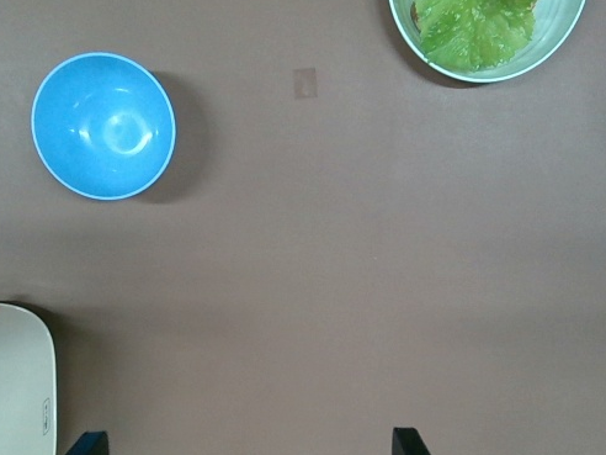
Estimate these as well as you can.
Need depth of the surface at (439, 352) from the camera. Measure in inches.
21.7 inches
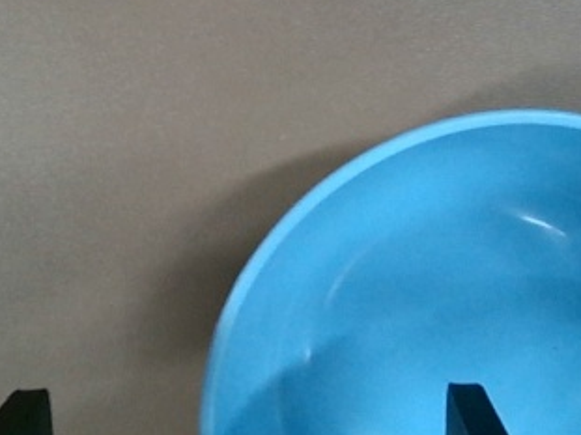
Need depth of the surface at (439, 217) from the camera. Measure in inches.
7.3 inches
